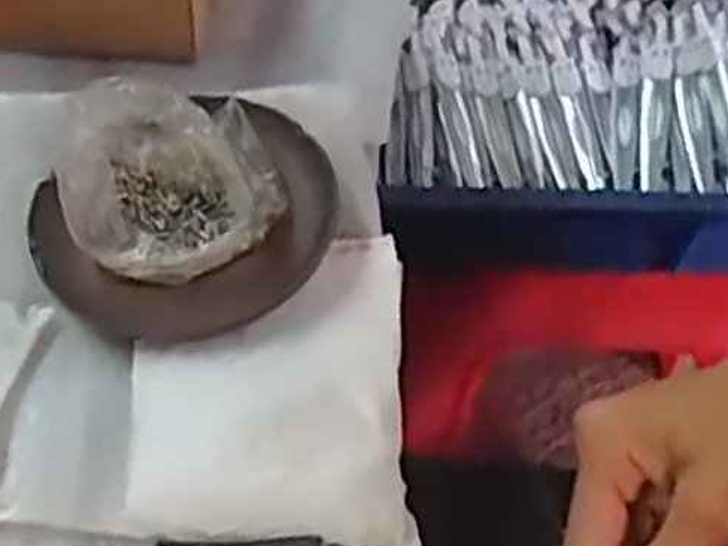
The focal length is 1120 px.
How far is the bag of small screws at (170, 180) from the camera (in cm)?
43.2
